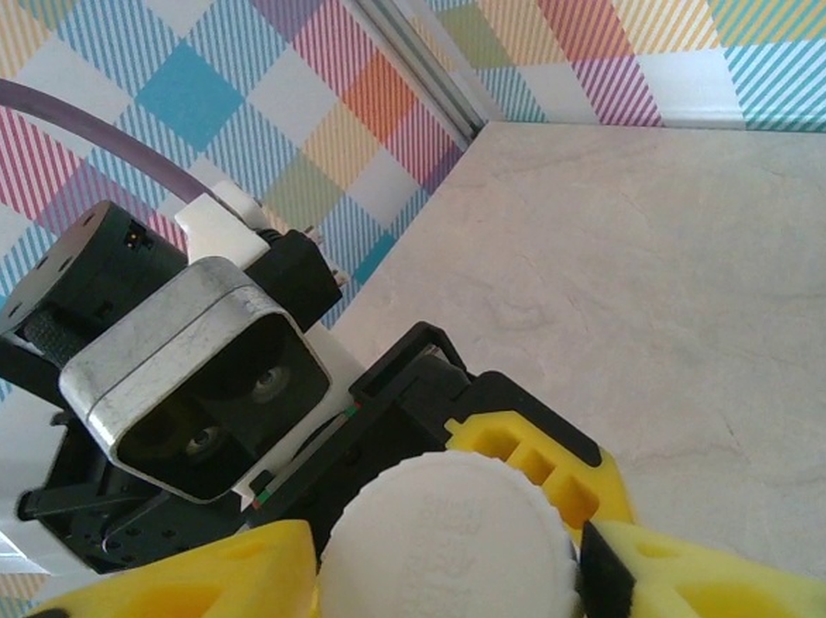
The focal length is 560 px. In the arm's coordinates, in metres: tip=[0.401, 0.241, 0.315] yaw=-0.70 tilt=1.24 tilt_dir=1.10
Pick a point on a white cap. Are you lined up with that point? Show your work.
White cap: pixel (450, 569)
Spot straight below the gripper: (447, 548)
Error right in the image ≈ 0.005 m
Error up in the image ≈ -0.006 m
Image right, in the arm's axes = (cos(yaw), sin(yaw)) = (cos(-0.70), sin(-0.70)) = (0.765, -0.644)
Image up, in the arm's axes = (-sin(yaw), cos(yaw)) = (0.644, 0.765)
Move = error right × image right + error up × image up = 0.005 × (0.765, -0.644) + (-0.006) × (0.644, 0.765) = (0.000, -0.008) m
Goal = tip + move = (0.401, 0.241) + (0.000, -0.008) = (0.401, 0.233) m
Distance to move = √(0.000² + (-0.008)²) = 0.008 m
Lined up (within 0.02 m)? 0.008 < 0.02, so yes
